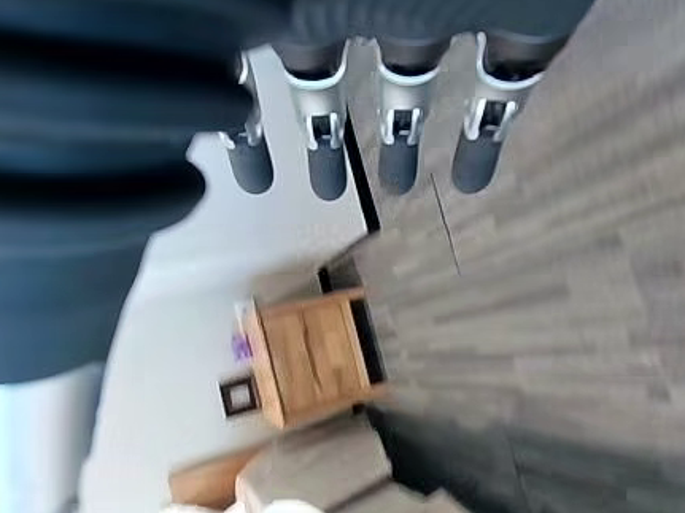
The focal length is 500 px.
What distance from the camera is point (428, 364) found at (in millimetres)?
1274

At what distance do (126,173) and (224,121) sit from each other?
15 mm

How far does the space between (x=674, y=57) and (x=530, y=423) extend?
2.242 feet

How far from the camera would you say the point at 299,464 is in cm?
129.7

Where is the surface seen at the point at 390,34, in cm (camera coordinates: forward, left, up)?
(9.2, -0.8, 4.0)

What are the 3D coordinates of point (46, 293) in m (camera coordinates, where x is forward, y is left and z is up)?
(0.069, 0.041, -0.005)

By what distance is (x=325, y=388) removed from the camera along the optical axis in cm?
140.7

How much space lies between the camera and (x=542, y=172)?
0.874 m

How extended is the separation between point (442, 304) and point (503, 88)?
108.5 centimetres

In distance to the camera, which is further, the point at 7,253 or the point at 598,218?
the point at 598,218

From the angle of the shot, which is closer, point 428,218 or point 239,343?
point 428,218

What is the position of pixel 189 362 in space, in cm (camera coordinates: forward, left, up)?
(152.6, 47.3, -33.0)

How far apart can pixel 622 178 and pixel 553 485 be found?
606mm

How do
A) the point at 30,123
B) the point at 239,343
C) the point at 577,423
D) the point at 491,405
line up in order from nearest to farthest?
the point at 30,123 < the point at 577,423 < the point at 491,405 < the point at 239,343

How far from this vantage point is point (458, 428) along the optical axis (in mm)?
1220

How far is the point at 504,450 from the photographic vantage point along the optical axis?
1.091 m

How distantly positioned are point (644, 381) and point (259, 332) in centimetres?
91.9

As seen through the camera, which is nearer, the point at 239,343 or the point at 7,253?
the point at 7,253

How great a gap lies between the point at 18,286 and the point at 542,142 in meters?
0.903

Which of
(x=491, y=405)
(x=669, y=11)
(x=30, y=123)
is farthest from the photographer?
(x=491, y=405)

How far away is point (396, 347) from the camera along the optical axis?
4.580 feet

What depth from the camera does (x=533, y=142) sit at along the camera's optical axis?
34.61 inches

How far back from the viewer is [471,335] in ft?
3.649
